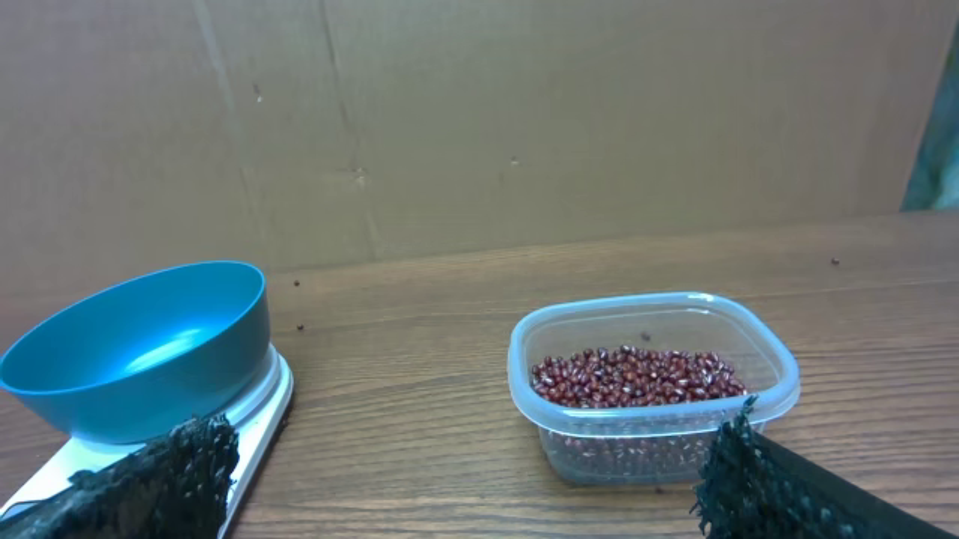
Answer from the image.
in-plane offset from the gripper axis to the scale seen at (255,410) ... 16.3cm left, then 17.2cm down
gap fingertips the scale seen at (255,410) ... 31.4cm
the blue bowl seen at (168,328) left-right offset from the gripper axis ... 26.7cm left
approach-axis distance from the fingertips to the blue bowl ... 28.3cm
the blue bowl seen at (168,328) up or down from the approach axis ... down
